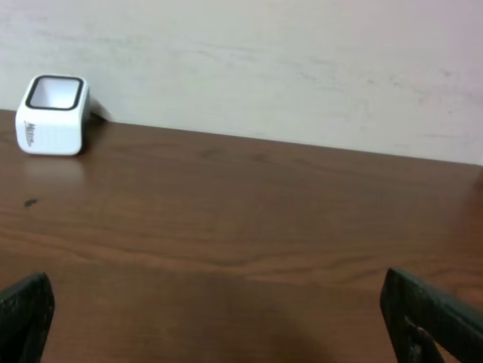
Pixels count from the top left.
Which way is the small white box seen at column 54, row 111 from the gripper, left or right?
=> left
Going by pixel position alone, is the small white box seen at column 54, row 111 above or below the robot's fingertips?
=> above
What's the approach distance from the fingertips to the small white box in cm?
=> 38.1 cm
